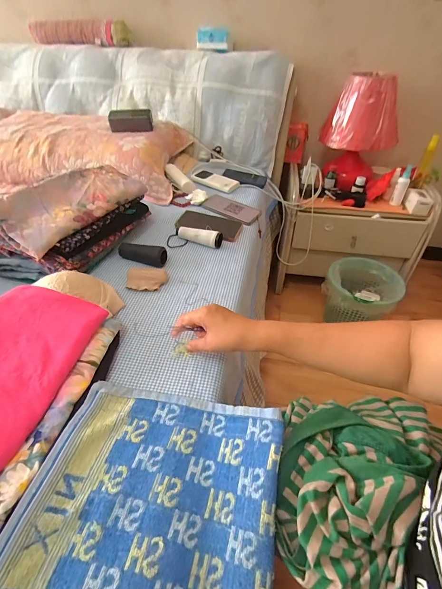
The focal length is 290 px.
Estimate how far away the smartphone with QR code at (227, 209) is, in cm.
83.4
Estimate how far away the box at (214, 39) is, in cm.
105.9
